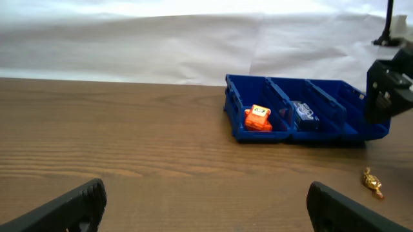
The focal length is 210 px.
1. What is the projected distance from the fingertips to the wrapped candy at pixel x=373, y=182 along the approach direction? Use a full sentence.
The gripper's remaining advance to be level with the wrapped candy at pixel x=373, y=182 is 18.9 centimeters.
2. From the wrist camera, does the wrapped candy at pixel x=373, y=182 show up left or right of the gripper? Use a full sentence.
For alignment with the wrapped candy at pixel x=373, y=182, the direction of travel is right.
